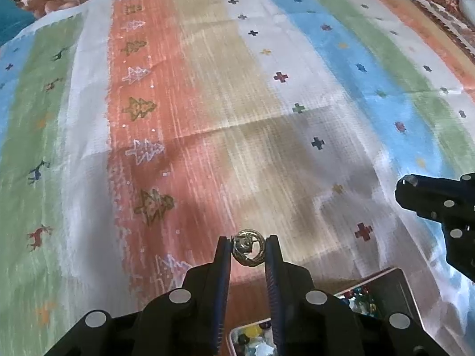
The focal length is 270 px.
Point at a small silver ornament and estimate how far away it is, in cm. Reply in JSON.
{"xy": [250, 246], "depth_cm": 12.3}
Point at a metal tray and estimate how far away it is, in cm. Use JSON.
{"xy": [405, 289], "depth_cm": 17.5}
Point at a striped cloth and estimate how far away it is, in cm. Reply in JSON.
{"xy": [198, 98], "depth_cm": 32.7}
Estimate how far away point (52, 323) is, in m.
0.184
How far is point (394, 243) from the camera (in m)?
0.252
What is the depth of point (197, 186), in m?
0.271
